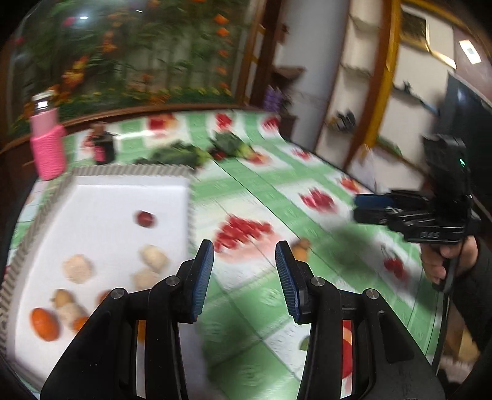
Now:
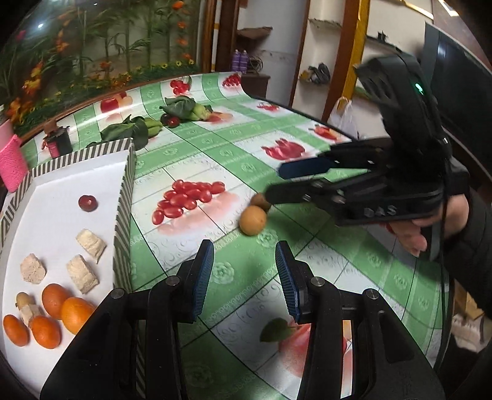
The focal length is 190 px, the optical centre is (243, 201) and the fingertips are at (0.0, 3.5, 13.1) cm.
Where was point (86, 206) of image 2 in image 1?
[144, 222]
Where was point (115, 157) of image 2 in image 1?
[170, 180]
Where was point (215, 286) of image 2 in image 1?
[265, 307]
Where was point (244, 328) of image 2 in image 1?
[288, 340]
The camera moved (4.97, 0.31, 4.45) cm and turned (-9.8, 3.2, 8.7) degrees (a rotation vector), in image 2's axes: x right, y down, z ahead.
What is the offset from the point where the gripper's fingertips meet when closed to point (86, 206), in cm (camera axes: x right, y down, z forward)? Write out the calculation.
Same point in image 1: (144, 222)
Lens distortion: too large to triangulate
Depth ~ 16.5 cm
Right of the camera ~ -18.3 cm
Down from the camera ~ 0.7 cm
Offset = (right, down, depth) - fingertips = (-18.3, 0.7, 16.5) - (0.0, 3.5, 13.1) = (-18.3, -2.8, 3.4) cm
Would closing now pinch that exact spot? no
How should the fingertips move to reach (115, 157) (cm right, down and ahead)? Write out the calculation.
Same point in image 1: (170, 180)
Lens distortion: too large to triangulate
Depth ~ 22.4 cm
Right of the camera ~ -18.6 cm
Down from the camera ~ -6.3 cm
Offset = (right, down, depth) - fingertips = (-18.6, -6.3, 22.4) - (0.0, 3.5, 13.1) = (-18.6, -9.8, 9.3) cm
Would closing now pinch that exact spot? no
